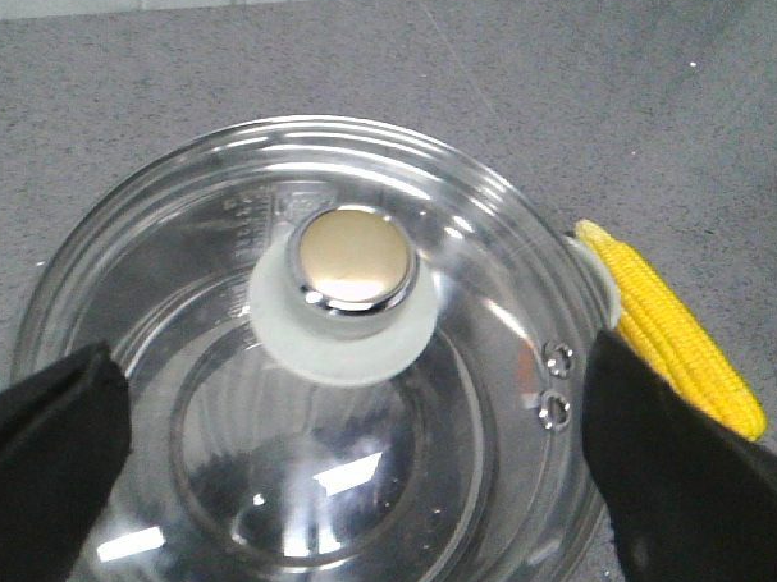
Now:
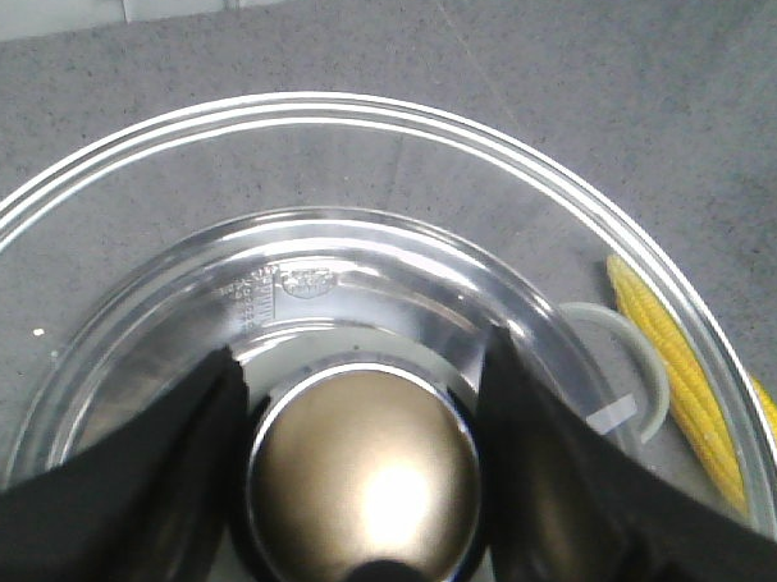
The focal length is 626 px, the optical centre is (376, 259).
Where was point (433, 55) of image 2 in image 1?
[420, 53]
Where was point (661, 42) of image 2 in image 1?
[628, 55]
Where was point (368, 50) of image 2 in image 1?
[361, 45]
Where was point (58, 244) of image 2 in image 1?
[69, 190]
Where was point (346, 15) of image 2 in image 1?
[342, 16]
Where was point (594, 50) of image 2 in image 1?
[567, 58]
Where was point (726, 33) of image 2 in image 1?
[688, 51]
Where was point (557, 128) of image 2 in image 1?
[531, 120]
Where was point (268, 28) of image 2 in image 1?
[270, 22]
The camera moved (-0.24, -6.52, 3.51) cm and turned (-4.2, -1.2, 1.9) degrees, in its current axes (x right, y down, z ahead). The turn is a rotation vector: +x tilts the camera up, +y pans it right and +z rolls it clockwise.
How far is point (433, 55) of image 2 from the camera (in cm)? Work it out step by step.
Match in image 1: (420, 53)
Lens distortion: small
Without the rotation = (420, 53) rotated by (4.2, 1.2, -1.9) degrees = (427, -1)
Parallax in y = -1 − 55 = -56 px
Pixels from centre = -1 − 259 = -260 px
Depth = (focal length × move down − pixels from centre × move ahead) ÷ parallax = (626 × (-6.52) − (-260) × 3.51) ÷ (-56) = (-4081.52 − (-912.6)) ÷ (-56) = -3168.92 ÷ (-56) = 56.6 cm
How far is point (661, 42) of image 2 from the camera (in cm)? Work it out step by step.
Match in image 1: (628, 55)
Lens distortion: small
Without the rotation = (628, 55) rotated by (4.2, 1.2, -1.9) degrees = (643, -8)
Parallax in y = -8 − 42 = -50 px
Pixels from centre = -8 − 259 = -267 px
Depth = (focal length × move down − pixels from centre × move ahead) ÷ parallax = (626 × (-6.52) − (-267) × 3.51) ÷ (-50) = (-4081.52 − (-937.17)) ÷ (-50) = -3144.35 ÷ (-50) = 62.9 cm
